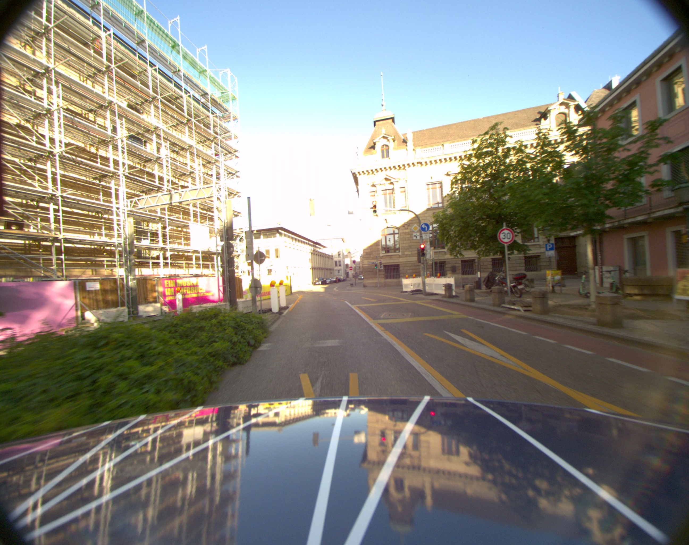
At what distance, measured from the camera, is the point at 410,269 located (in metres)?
29.7

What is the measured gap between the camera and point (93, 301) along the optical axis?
948 cm

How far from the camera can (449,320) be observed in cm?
822

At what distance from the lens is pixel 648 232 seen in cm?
1251

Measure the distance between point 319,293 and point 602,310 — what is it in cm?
2069

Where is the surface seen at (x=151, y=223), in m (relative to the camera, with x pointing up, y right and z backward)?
(3.68, -13.88, -17.31)

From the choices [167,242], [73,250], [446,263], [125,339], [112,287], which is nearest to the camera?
[125,339]

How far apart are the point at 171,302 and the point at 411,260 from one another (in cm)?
2428

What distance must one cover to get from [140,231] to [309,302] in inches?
456

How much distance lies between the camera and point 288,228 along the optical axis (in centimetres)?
4663

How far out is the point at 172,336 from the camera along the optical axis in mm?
4352

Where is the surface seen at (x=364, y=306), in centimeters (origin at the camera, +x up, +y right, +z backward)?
(-164, 98, -1264)

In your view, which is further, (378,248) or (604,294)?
(378,248)

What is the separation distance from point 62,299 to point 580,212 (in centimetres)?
1709

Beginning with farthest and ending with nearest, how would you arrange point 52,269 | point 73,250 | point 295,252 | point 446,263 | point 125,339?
point 295,252 → point 446,263 → point 73,250 → point 52,269 → point 125,339

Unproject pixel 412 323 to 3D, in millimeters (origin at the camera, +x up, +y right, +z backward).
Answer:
(-1608, 2200, -7992)

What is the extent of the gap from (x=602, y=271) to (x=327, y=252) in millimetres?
62567

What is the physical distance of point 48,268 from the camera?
41.9ft

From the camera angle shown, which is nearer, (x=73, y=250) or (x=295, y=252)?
(x=73, y=250)

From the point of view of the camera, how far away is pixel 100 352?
9.26 ft

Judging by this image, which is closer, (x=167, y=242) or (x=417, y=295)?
(x=417, y=295)

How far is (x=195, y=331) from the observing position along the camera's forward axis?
15.4ft

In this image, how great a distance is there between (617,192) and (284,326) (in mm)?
10848
